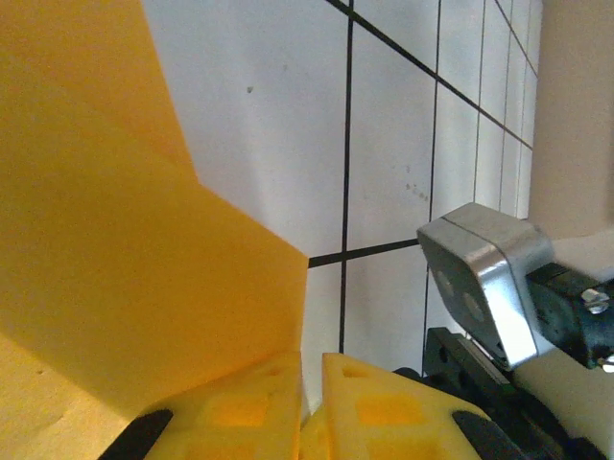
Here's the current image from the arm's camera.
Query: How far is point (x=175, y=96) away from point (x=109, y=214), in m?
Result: 0.034
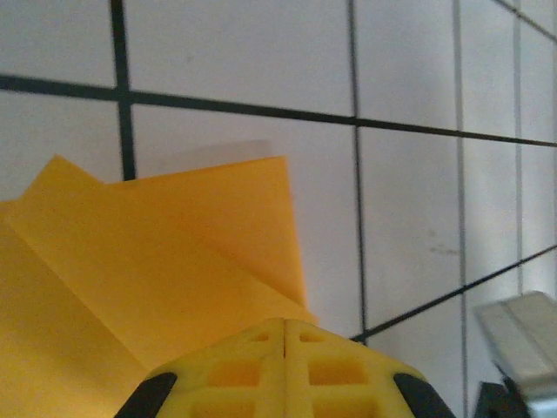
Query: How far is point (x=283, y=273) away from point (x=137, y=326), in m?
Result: 0.055
